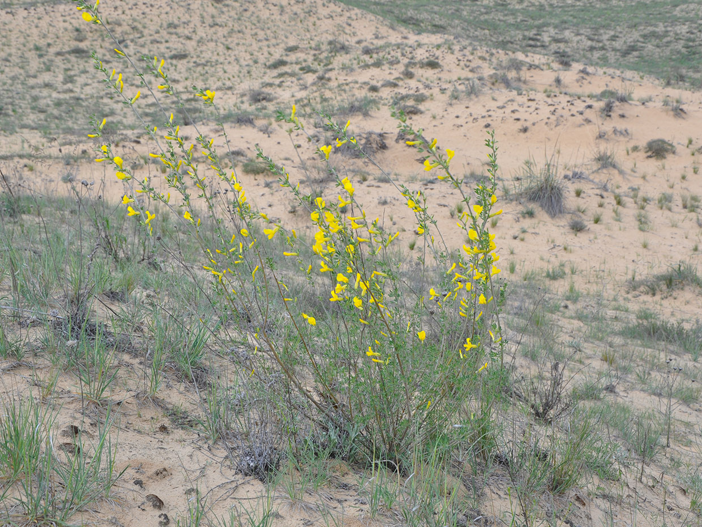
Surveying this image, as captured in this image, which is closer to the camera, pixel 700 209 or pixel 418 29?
pixel 700 209

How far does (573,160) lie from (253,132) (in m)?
9.79

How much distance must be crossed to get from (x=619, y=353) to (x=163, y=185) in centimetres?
897

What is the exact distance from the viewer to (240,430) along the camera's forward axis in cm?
186

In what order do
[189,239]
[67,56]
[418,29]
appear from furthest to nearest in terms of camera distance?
[418,29] > [67,56] > [189,239]

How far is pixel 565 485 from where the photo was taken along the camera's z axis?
1.94 metres

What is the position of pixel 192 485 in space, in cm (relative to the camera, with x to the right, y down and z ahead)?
(-58, 80, 163)

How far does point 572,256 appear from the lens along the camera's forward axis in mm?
7857

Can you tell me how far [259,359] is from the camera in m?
2.15

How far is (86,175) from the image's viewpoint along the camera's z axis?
1078 cm

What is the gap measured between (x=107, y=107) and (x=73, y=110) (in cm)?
122

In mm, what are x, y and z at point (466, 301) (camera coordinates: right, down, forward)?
(515, 170, 1969)

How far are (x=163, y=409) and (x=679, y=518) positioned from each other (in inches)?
96.3

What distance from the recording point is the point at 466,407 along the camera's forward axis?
7.04 ft

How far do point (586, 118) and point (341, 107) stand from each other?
26.4 ft

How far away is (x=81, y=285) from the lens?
8.60 ft

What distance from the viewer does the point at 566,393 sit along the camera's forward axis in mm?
3096

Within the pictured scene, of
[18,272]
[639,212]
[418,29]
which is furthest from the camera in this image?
[418,29]

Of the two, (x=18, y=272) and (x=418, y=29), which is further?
(x=418, y=29)

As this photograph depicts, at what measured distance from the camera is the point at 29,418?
1644mm

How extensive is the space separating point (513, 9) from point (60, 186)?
4441 centimetres

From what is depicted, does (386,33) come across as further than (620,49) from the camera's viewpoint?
No

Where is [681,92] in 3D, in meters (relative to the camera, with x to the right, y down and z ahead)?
(12.08, -6.26, 16.05)
